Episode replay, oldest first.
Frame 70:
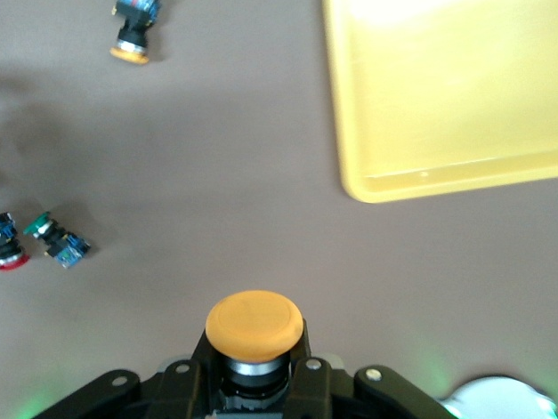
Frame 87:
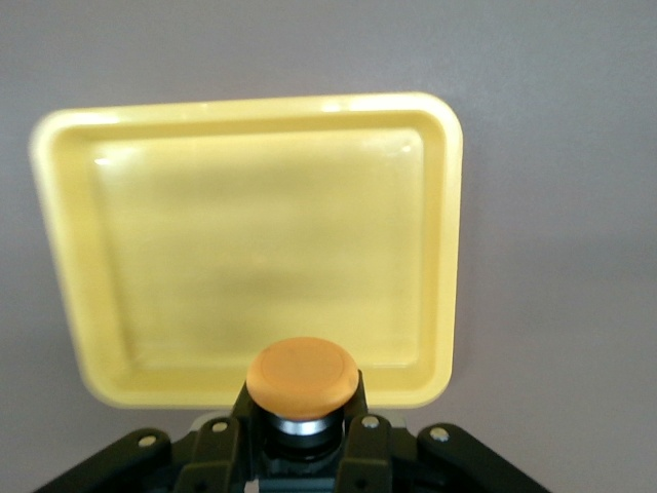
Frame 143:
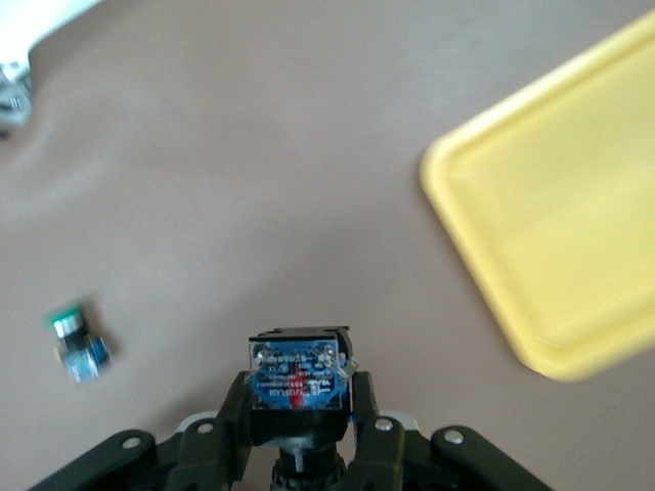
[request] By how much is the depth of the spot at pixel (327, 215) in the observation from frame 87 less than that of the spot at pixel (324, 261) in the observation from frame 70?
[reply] 170 mm
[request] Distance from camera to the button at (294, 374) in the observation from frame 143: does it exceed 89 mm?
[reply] yes
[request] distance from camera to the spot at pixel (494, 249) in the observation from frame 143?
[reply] around 395 mm
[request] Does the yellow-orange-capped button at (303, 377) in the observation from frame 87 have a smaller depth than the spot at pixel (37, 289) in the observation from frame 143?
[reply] yes
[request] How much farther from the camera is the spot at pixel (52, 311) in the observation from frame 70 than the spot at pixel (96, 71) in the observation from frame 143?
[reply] 161 mm
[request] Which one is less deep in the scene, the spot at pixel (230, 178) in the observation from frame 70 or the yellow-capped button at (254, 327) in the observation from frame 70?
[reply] the yellow-capped button at (254, 327) in the observation from frame 70
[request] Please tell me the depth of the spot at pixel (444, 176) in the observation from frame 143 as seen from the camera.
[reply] around 369 mm
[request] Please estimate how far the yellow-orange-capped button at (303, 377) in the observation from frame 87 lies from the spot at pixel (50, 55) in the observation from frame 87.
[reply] around 340 mm
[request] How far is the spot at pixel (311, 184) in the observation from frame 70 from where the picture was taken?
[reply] around 452 mm
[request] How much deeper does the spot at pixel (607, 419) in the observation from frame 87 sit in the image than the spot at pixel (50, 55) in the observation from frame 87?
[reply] around 60 mm
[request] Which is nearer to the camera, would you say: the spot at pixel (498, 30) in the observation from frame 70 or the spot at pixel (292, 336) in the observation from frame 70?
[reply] the spot at pixel (292, 336) in the observation from frame 70
